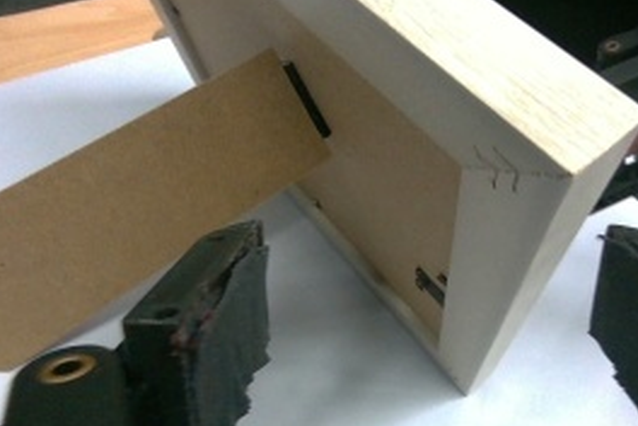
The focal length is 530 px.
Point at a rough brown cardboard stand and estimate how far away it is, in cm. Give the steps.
Position in the image: (76, 235)
Endpoints: (53, 162), (122, 292)
Span in the image = sqrt((122 - 53)^2 + (292 - 162)^2) = 147 px
Real span: about 5.3 cm
Distance from the camera = focal length * real span / span in the image = 530 * 5.3 / 147 = 19.1 cm
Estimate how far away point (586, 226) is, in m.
0.366
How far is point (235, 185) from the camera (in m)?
0.184
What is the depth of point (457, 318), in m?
0.182
